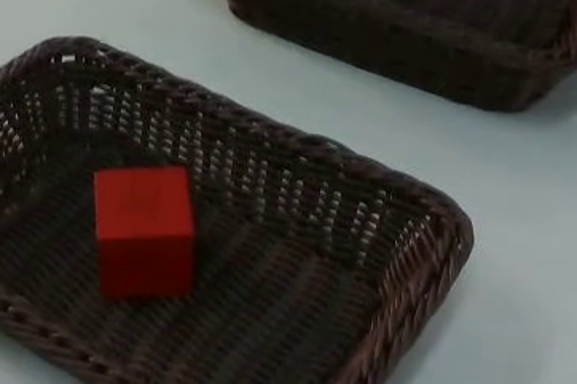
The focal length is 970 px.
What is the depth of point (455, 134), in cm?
62.5
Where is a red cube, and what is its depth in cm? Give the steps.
Pixel: (144, 203)
Edge pixels: (142, 167), (148, 296)
Size in the image = √((148 - 142)² + (296 - 167)²) = 129 px
Actual size ≈ 6.8 cm
Depth = focal length × actual size / size in the image = 970 × 6.8 / 129 = 51.1 cm
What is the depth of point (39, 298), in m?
0.52
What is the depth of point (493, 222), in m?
0.57
